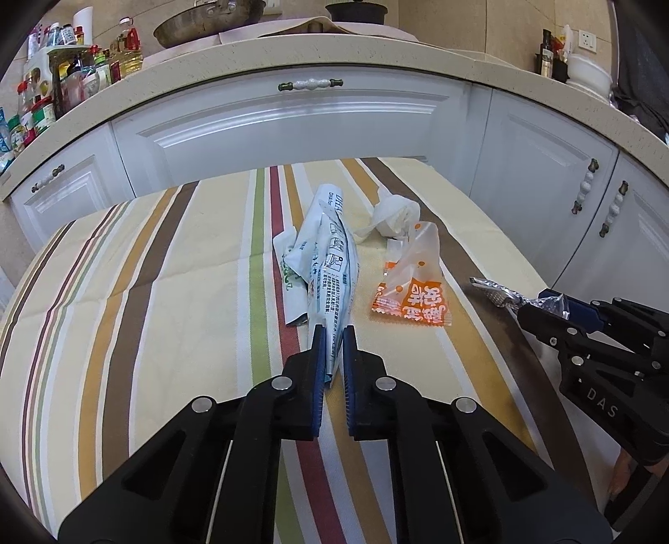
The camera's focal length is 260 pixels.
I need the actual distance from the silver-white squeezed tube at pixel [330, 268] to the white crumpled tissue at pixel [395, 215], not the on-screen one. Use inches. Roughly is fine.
About 3 inches.
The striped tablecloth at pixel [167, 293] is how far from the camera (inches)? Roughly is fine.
About 7 inches.
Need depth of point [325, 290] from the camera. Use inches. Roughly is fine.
About 5 inches.
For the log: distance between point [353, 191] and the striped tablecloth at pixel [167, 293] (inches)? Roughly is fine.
About 9 inches.
